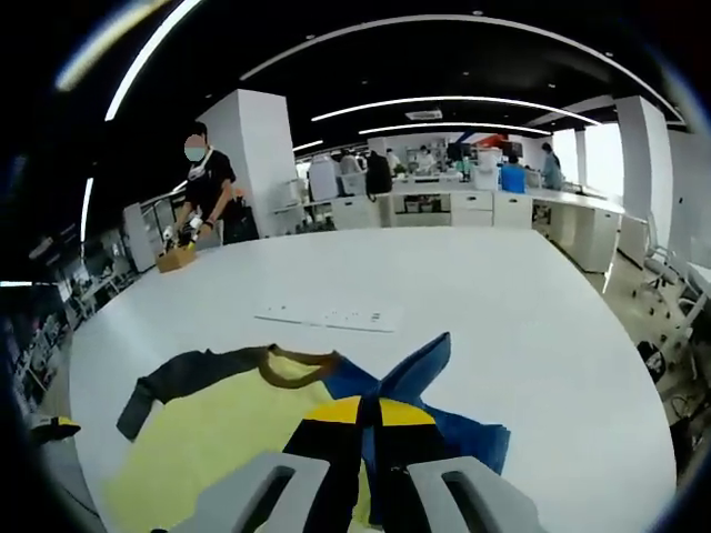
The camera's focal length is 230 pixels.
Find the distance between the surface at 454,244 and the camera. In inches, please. That's 25.9in.
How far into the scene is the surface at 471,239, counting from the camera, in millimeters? Approximately 682mm.
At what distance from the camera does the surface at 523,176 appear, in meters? I'd say 1.638m.
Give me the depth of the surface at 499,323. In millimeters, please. Estimated at 328mm.
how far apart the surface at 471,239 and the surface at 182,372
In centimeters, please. 81.5cm
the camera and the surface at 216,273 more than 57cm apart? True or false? True.
